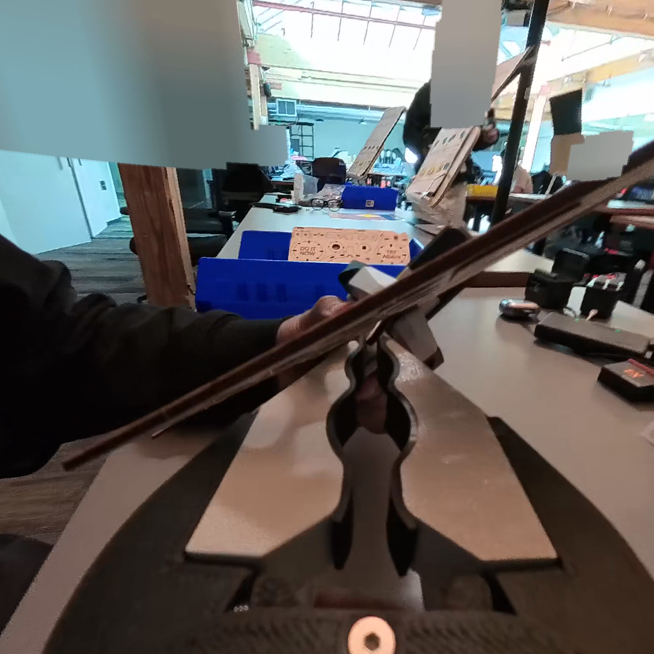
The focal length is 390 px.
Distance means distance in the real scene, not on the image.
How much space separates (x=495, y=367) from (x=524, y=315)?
188 millimetres

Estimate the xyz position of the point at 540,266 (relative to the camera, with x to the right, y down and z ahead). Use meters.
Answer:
(0.488, -0.131, 0.847)

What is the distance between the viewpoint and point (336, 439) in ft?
0.299

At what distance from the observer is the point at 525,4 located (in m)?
5.177

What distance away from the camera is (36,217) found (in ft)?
14.127

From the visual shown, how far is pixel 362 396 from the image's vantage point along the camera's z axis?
244 mm

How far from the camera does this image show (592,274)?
2.537m

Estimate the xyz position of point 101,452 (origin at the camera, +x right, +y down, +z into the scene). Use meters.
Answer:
(-0.053, 0.031, 0.097)

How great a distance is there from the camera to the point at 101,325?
1.231 feet

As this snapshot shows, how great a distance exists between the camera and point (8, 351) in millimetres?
341

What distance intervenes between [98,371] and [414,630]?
37.2cm

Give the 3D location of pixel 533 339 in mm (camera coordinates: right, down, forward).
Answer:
(292, 19, 514)

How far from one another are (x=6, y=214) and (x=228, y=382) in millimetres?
4852

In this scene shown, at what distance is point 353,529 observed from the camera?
0.230m

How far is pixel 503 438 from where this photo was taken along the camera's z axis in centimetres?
8.1
